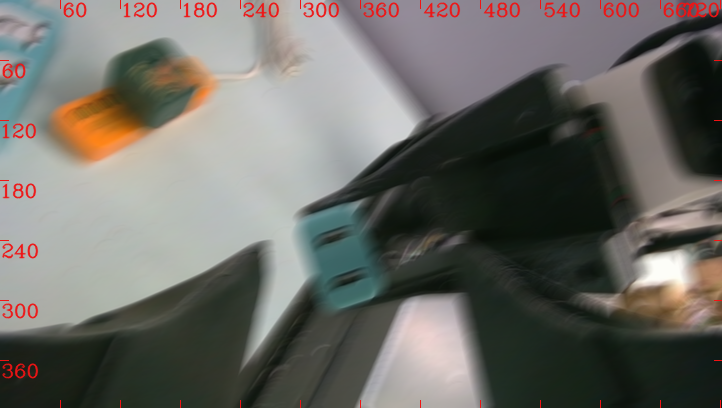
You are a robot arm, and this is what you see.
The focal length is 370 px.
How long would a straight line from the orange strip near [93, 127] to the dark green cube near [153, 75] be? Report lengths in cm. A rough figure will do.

8 centimeters

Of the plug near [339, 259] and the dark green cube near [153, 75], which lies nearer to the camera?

the plug

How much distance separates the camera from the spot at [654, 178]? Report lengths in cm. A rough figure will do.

14 centimeters

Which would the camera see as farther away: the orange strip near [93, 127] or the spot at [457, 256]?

the orange strip near [93, 127]

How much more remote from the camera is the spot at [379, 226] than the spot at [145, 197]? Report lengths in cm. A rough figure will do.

19 centimeters

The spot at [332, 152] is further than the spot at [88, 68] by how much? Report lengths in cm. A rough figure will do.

19 centimeters

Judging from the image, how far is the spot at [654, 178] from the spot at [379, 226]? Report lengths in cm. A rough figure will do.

44 centimeters

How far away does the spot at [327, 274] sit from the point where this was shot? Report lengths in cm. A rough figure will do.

15 centimeters

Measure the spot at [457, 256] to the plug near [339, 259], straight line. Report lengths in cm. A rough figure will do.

5 centimeters

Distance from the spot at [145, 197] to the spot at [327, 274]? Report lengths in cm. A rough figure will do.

31 centimeters

